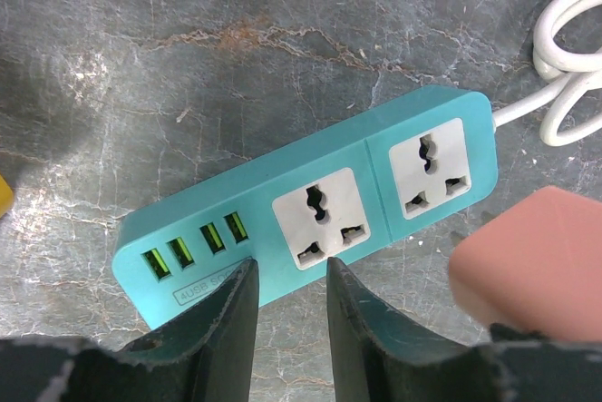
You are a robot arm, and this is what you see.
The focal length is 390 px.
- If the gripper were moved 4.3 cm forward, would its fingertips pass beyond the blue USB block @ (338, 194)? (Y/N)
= Y
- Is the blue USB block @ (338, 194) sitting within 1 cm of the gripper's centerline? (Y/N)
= N
